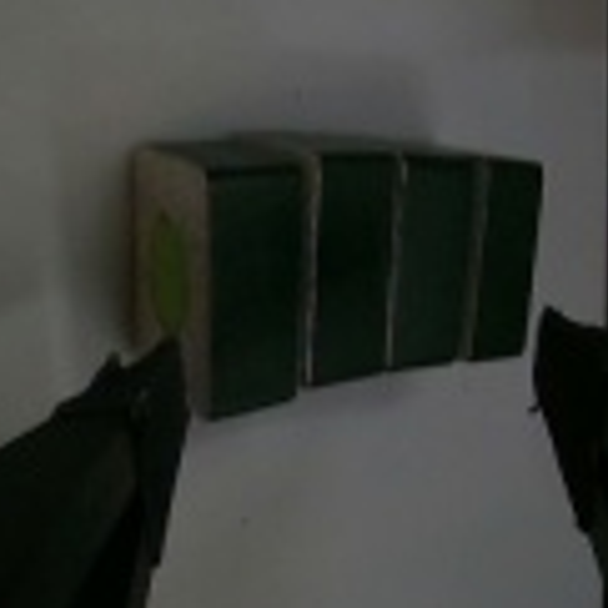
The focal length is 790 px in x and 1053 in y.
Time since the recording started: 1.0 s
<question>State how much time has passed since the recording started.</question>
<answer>1.0 s</answer>
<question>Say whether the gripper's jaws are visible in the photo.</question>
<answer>Yes, they are.</answer>
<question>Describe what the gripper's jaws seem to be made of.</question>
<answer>They seem to be made of a dark plastic or rubbery material.</answer>
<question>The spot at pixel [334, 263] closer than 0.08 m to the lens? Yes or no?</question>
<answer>no</answer>
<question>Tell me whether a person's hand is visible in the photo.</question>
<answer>No, there is no person's hand in view.</answer>
